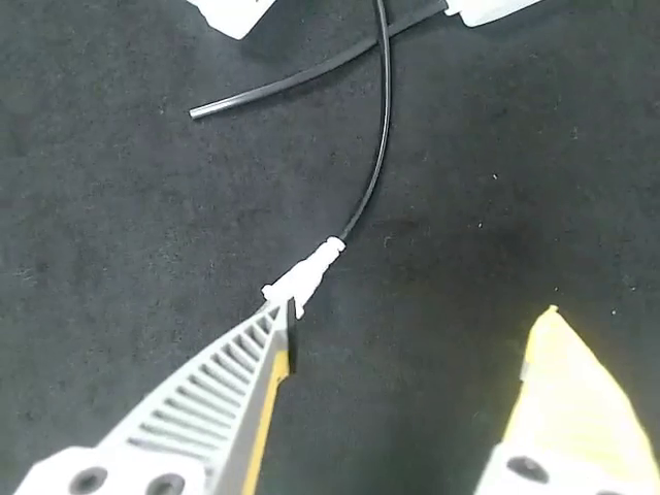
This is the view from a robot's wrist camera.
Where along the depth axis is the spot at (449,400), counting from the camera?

Around 206 mm.

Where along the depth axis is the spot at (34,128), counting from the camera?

Around 208 mm.

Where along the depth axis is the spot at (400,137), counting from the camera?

Around 219 mm.

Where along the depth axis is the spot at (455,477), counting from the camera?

Around 202 mm.

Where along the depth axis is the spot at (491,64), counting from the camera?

Around 225 mm.

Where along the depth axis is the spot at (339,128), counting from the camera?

Around 217 mm.

